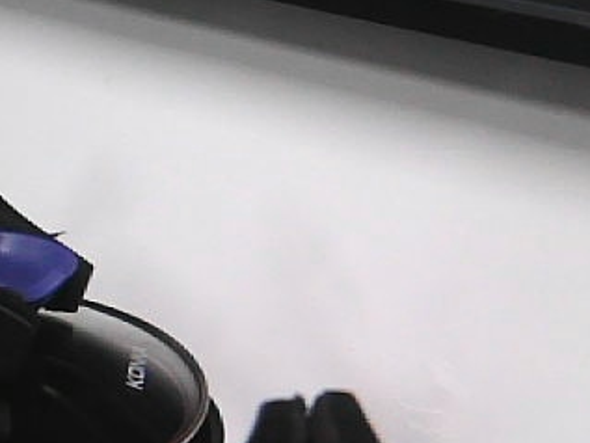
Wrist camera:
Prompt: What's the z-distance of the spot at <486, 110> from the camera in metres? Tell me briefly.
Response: Maybe 0.514 m.

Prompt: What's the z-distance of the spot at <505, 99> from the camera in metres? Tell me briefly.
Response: Maybe 0.509 m.

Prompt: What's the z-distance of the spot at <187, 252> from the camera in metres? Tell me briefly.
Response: Maybe 0.600 m.

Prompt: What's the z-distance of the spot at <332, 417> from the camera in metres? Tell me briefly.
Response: Maybe 0.104 m.

